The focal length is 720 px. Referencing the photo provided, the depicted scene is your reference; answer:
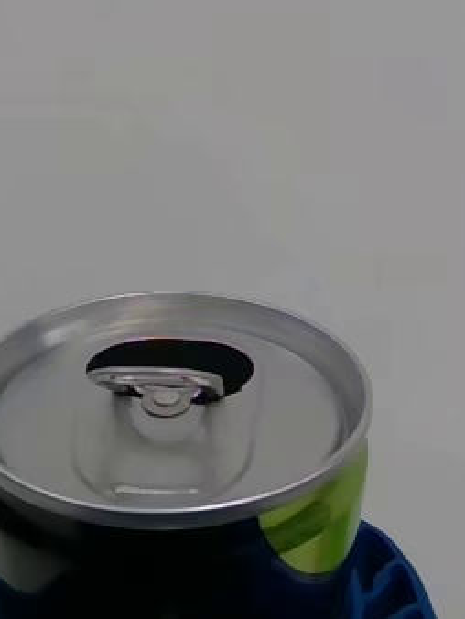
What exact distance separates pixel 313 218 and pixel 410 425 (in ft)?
0.389

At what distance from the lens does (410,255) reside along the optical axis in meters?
0.361

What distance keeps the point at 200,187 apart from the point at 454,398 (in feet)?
0.552

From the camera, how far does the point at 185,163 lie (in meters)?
0.362

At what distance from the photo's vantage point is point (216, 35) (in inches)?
14.03

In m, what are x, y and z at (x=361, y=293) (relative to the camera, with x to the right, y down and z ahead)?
(0.064, -0.008, 0.366)

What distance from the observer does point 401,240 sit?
0.360 meters

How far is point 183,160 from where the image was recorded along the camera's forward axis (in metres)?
0.362

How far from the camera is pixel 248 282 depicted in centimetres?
36.6

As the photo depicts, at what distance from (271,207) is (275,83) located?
0.062 m

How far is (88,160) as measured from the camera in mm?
363

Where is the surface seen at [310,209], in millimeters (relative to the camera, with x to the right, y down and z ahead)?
(38, -50, 360)

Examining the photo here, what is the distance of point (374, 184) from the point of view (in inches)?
14.05

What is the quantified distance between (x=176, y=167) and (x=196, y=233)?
0.115 ft

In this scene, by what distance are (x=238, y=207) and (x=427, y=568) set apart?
0.221 meters

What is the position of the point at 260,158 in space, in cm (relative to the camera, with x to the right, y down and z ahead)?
(1.4, -7.6, 36.0)

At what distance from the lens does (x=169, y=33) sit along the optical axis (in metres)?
0.356

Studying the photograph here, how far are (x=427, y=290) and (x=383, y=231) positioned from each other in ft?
0.120
